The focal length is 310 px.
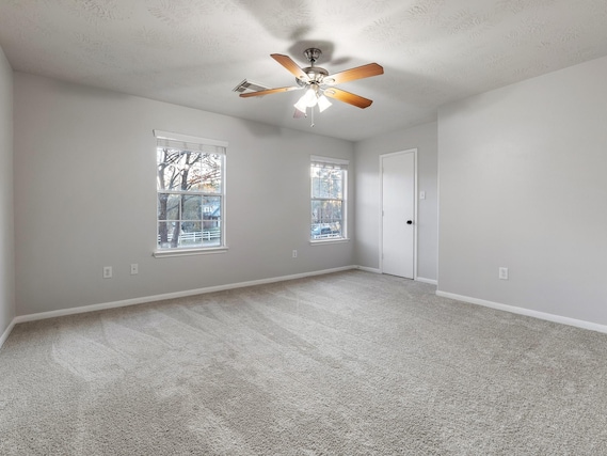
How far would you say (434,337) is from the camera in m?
2.72

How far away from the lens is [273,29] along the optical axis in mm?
2327

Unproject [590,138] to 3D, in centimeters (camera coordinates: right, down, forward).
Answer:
(263, -82, 291)

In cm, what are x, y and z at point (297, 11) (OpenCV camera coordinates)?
(-5, -147, 213)

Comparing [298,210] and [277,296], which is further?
[298,210]

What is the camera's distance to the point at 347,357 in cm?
236

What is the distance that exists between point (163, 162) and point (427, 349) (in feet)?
11.6

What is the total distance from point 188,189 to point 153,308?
153 centimetres

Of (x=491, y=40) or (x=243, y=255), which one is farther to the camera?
(x=243, y=255)

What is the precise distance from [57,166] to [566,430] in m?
4.47

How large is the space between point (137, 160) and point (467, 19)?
11.4 feet

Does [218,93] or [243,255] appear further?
[243,255]

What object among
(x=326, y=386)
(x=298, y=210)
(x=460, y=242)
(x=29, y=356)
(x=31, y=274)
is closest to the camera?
(x=326, y=386)

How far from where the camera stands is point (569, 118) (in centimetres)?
303

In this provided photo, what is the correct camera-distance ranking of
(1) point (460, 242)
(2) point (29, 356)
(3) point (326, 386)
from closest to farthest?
(3) point (326, 386)
(2) point (29, 356)
(1) point (460, 242)

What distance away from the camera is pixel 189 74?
10.0 feet

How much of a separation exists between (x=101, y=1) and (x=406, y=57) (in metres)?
2.36

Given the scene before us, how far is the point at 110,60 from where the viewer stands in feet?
9.11

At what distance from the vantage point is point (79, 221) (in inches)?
130

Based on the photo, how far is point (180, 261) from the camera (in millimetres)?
3965

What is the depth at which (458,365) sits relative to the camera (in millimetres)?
2223

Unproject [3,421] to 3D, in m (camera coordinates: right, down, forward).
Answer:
(-1.56, 1.00, 1.60)

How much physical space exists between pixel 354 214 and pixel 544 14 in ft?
13.3
